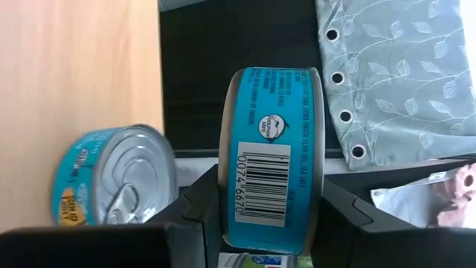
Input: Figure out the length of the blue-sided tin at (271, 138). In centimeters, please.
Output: Estimated 7 centimeters.
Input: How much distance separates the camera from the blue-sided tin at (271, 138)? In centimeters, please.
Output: Somewhere near 8 centimeters.
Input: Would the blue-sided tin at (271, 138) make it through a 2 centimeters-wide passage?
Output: no
